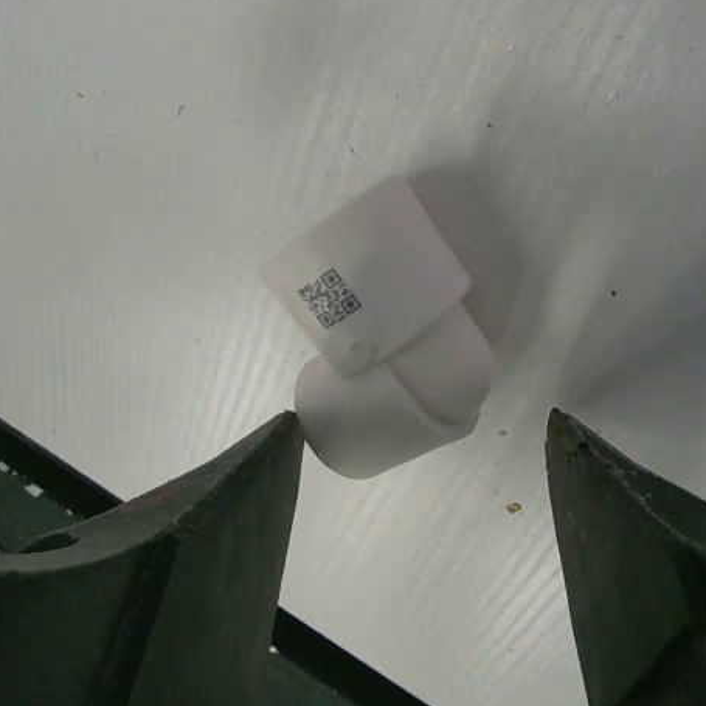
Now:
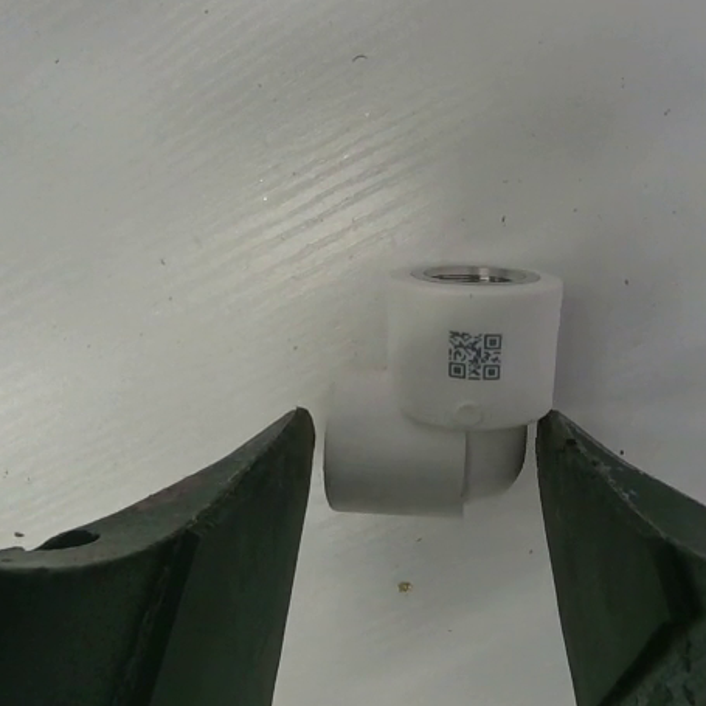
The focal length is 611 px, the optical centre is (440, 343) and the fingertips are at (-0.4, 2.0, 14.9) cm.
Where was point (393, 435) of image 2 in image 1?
[340, 393]
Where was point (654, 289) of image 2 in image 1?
[519, 114]
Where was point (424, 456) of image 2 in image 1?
[373, 401]
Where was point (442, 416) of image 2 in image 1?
[347, 361]
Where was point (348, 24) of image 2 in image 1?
[158, 92]
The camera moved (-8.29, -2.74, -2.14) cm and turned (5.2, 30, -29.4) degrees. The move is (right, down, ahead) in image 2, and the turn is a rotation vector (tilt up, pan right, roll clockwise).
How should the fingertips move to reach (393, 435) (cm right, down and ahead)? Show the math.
Match in image 1: (340, 393)
Lens distortion: small
With the camera's turn undone = (340, 393) rotated by (-5.2, -30, 29.4) degrees = (-80, 300)
Disparity in x = -80 - 393 = -473 px
Pixels from centre = -80 - 440 = -520 px
Depth = (focal length × move right - pixels from centre × move ahead) / disparity = (611 × (-8.29) - (-520) × (-2.14)) / (-473) = (-5065.19 - 1112.8) / (-473) = -6177.99 / (-473) = 13.1 cm
Right of the camera = (x - centre x) × depth / focal length = (393 - 440) × 13.1 / 611 = -1.0 cm
Down from the camera = (y - centre y) × depth / focal length = (435 - 343) × 13.1 / 611 = 2.0 cm
From the fingertips = (right, down, depth) - fingertips = (-1.0, 2.0, 13.1) - (-0.4, 2.0, 14.9) = (-0.6, 0.0, -1.8) cm
Would closing now pinch that exact spot? maybe
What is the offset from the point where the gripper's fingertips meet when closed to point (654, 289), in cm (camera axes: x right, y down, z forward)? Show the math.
Match in image 1: (519, 114)
Lens distortion: small
With the camera's turn undone = (519, 114) rotated by (-5.2, -30, 29.4) degrees = (296, 155)
Disparity in x = 296 - 654 = -358 px
Pixels from centre = 296 - 440 = -144 px
Depth = (focal length × move right - pixels from centre × move ahead) / disparity = (611 × (-8.29) - (-144) × (-2.14)) / (-358) = (-5065.19 - 308.16) / (-358) = -5373.35 / (-358) = 15.0 cm
Right of the camera = (x - centre x) × depth / focal length = (654 - 440) × 15.0 / 611 = 5.3 cm
Down from the camera = (y - centre y) × depth / focal length = (289 - 343) × 15.0 / 611 = -1.3 cm
From the fingertips = (right, down, depth) - fingertips = (5.3, -1.3, 15.0) - (-0.4, 2.0, 14.9) = (5.7, -3.3, 0.1) cm
Would closing now pinch that exact spot? no
